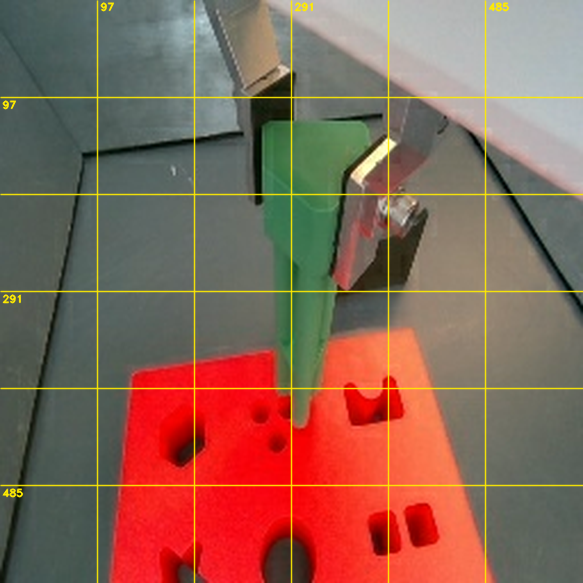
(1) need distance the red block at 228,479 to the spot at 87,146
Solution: 41.1 centimeters
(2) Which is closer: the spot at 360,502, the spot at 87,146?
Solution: the spot at 360,502
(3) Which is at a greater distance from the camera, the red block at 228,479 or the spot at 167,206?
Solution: the spot at 167,206
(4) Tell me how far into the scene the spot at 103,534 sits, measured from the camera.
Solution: 27.0 centimeters
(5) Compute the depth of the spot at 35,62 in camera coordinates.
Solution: 44.0 centimeters
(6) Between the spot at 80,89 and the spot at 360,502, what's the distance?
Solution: 48.9 centimeters
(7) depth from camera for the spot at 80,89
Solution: 45.7 centimeters
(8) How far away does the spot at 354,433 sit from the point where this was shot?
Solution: 25.6 centimeters
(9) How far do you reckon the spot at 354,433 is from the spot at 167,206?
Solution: 30.8 centimeters
